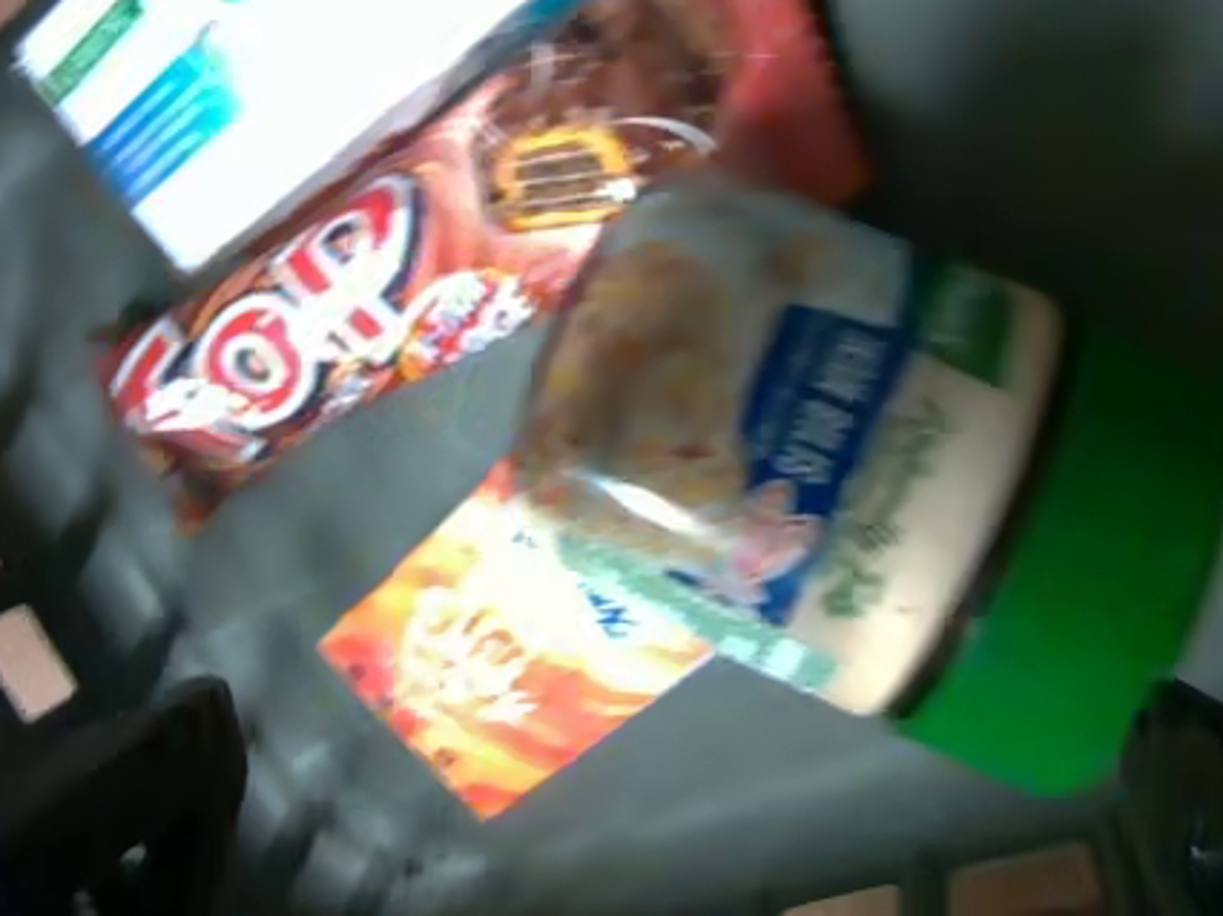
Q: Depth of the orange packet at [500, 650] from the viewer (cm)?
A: 17.5cm
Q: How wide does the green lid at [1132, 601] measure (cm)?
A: 2.2cm
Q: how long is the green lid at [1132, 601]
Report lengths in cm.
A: 5.5cm
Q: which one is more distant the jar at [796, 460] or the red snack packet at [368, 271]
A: the red snack packet
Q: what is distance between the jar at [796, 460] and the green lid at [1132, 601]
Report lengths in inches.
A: 1.6in
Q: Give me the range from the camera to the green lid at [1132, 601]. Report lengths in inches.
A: 4.1in
